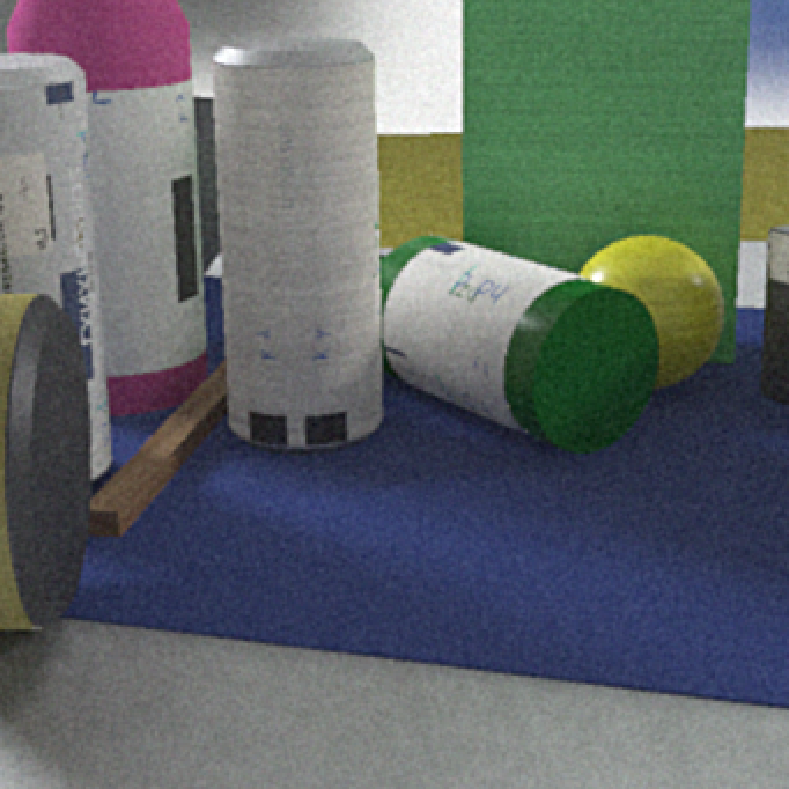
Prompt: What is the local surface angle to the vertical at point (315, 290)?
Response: about 0°

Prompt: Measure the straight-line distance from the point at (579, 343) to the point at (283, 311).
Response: about 96 mm

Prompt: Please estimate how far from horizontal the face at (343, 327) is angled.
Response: about 90°

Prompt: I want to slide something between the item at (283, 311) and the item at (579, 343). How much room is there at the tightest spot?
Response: about 11 mm

